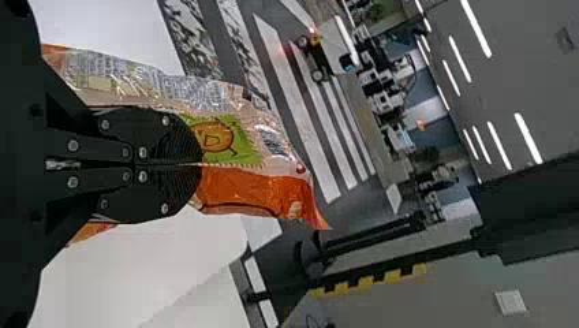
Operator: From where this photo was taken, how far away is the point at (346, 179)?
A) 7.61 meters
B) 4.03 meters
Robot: B
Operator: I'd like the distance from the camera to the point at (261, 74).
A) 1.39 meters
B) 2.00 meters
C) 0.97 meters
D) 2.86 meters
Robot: D
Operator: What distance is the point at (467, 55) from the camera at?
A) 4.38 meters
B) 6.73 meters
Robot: B
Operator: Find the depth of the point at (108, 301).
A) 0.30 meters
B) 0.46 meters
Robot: A
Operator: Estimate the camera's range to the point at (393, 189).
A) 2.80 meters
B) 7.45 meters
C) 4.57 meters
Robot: B
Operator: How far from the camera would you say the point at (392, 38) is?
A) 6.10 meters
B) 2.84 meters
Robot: A
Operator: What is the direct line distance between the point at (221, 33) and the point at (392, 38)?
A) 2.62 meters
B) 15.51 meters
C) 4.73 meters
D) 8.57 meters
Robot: C
